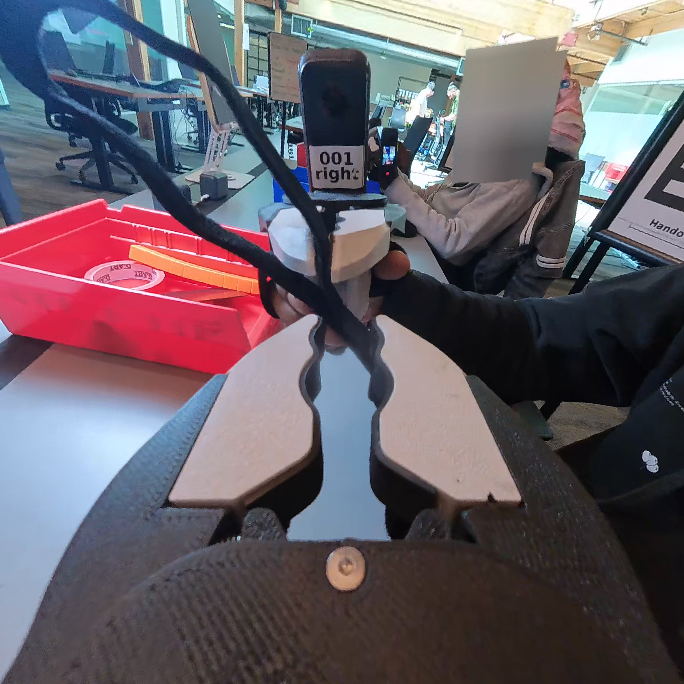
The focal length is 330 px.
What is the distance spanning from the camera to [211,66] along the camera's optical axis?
12.0cm

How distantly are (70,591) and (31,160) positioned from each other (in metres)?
4.551

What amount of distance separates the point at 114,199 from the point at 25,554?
3261 millimetres

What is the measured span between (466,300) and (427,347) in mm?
281

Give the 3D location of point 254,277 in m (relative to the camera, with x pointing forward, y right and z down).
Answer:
(0.518, -0.135, -0.101)

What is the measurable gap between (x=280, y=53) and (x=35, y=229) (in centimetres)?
222.9

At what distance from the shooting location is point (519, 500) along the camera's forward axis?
63mm

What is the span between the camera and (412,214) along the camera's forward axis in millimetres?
961

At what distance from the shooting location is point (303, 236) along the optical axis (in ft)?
0.487

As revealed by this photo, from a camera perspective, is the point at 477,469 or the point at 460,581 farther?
the point at 477,469

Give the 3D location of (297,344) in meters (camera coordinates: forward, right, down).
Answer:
(0.107, -0.014, 0.001)

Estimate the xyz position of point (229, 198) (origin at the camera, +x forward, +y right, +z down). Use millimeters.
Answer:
(939, -313, -407)

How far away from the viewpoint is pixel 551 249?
36.01 inches

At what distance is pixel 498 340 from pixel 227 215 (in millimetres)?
717

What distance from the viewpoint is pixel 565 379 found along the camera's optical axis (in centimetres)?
37.0

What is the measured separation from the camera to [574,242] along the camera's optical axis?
309.8cm

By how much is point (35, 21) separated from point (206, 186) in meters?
0.868

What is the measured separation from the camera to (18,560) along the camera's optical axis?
0.224 m

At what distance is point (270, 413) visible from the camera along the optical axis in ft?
0.269
